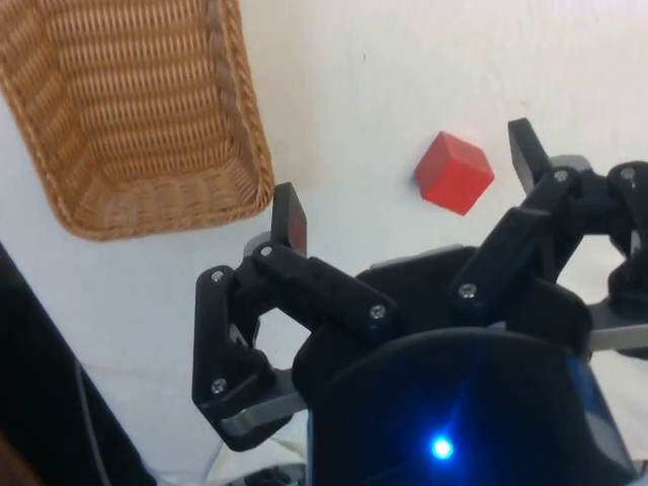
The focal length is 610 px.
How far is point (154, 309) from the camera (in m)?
0.71
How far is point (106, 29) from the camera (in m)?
0.49
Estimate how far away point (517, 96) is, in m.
0.56
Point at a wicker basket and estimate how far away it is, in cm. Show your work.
Location: (129, 95)
Endpoints: (19, 124), (253, 93)
Size in pixels = sqrt((253 - 19)^2 + (124 - 93)^2) = 236 px
Actual size: about 18.5 cm
Distance from the camera = focal length * actual size / size in pixels = 610 * 18.5 / 236 = 47.8 cm
